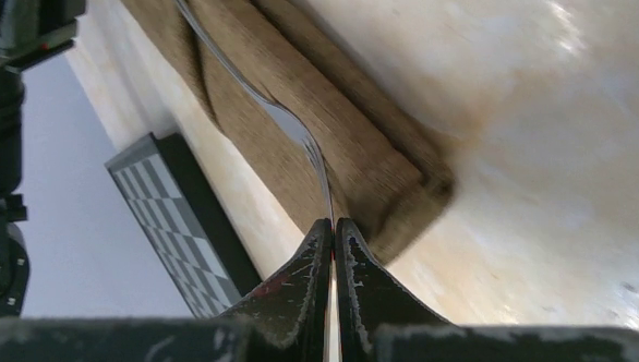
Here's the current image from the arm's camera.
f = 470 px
### How far is the spot at (x=212, y=156) from where the picture was taken, in meters?
0.317 m

### What's the camera's distance to the spot at (x=171, y=258), in meters?
0.540 m

### Estimate the real-world distance between the spot at (x=388, y=51) and the spot at (x=253, y=40). Use meters.
0.051 m

